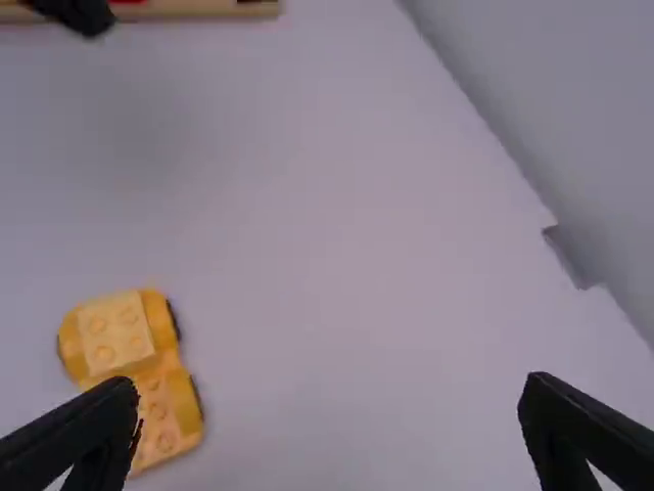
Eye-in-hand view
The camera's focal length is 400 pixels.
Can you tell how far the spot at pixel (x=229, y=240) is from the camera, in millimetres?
294 mm
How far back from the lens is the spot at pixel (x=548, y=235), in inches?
15.0 in
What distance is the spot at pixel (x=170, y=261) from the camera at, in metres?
0.275 m
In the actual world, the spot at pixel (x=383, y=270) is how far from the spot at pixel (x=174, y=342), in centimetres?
16.2 cm
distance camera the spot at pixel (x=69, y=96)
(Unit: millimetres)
322 mm
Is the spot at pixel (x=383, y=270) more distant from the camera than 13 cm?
yes
